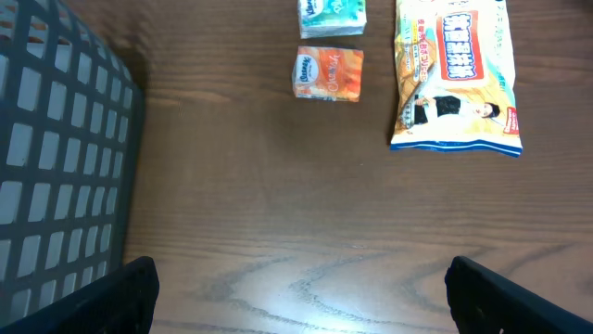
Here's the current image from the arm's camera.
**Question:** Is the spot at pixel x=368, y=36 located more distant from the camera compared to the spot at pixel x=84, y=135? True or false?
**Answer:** True.

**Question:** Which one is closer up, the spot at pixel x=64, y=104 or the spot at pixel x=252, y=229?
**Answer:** The spot at pixel x=64, y=104.

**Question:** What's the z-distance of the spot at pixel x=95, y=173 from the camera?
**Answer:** Around 26.4 cm.

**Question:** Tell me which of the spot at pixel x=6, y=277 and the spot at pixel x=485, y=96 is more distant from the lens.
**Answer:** The spot at pixel x=485, y=96.

